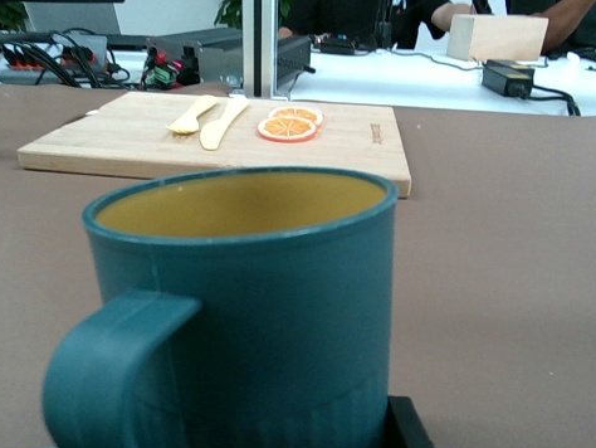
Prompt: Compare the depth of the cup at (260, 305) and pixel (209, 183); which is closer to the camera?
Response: The cup at (260, 305).

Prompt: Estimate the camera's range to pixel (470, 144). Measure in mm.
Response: 521 mm.

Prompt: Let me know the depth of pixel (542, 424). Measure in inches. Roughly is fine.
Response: 7 in.

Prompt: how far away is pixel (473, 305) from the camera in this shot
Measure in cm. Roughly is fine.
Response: 26 cm.

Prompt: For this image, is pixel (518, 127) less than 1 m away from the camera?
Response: Yes.

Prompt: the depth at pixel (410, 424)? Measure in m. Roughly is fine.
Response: 0.13 m.

